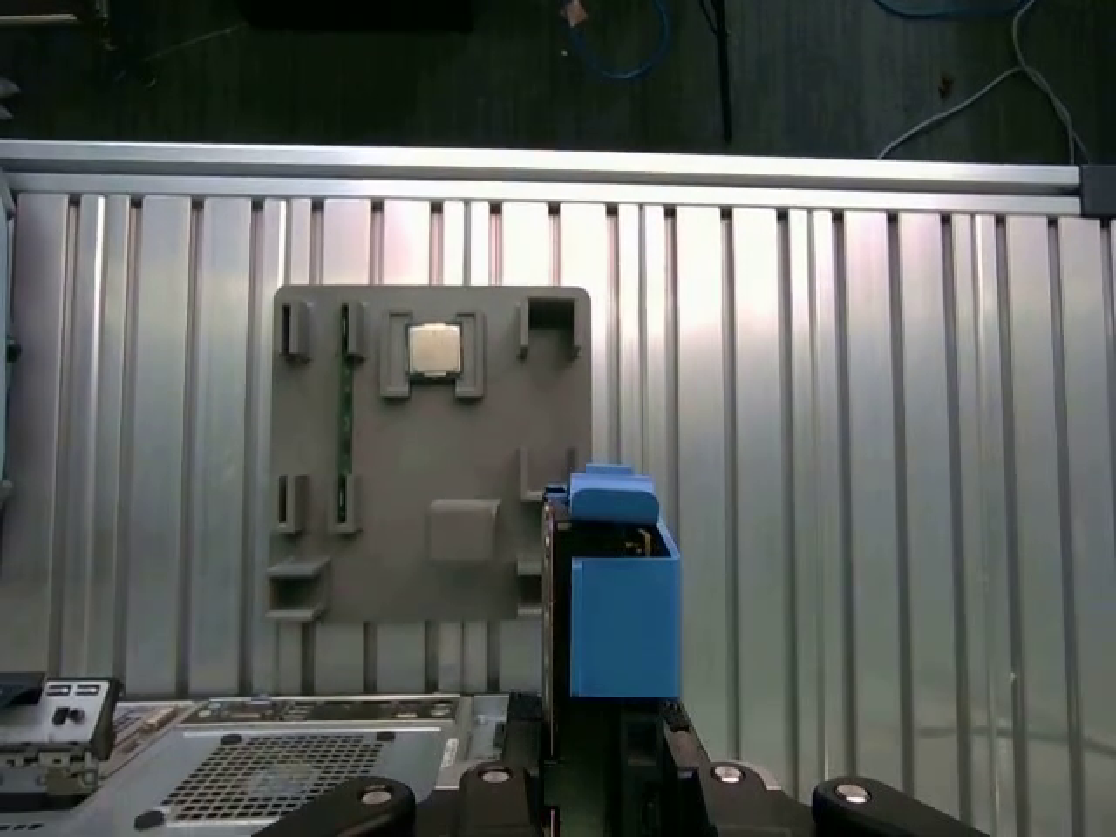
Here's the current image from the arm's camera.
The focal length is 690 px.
1. Grasp planning: width of the grey fixture at (436, 525)?
[A] 28.9cm [B] 20.1cm
B
2. Which is further into the scene, the disk at (619, 602) or the grey fixture at (436, 525)?
[A] the disk [B] the grey fixture
B
3. Quick check: how far is the disk at (619, 602) from the grey fixture at (436, 525)?
[A] 7.9cm [B] 12.4cm [C] 19.3cm
C
